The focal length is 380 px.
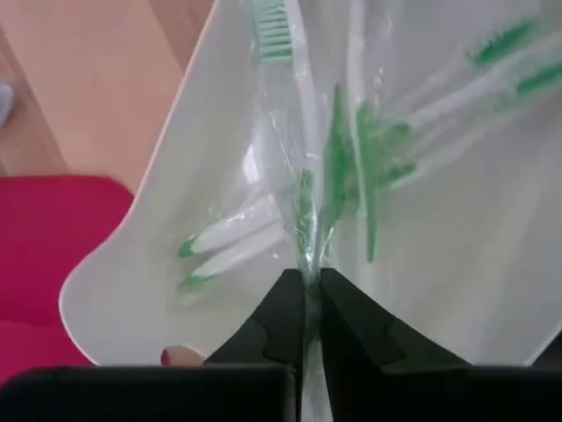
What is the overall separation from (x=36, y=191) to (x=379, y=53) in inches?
8.16

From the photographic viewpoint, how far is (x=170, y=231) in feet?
0.670

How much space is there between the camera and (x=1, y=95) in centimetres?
21.8

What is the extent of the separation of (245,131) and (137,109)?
2.53 inches

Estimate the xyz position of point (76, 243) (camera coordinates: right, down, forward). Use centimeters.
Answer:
(-12.1, 1.9, 22.3)

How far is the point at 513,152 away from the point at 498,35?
4.9cm

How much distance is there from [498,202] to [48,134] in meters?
0.243

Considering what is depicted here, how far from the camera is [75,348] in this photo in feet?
0.787

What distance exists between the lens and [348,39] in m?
0.168

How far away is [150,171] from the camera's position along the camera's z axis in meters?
0.199

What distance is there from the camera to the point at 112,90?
206mm

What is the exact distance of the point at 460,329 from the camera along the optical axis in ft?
0.598

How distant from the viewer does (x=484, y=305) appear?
0.178 metres

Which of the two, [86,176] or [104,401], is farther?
[86,176]

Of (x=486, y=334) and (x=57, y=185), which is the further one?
(x=57, y=185)

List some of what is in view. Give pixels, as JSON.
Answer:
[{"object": "green toothbrush", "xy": [307, 199]}]

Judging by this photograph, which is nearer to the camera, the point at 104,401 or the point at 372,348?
the point at 104,401

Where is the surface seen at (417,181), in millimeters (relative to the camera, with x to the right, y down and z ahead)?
(63, -14, 174)
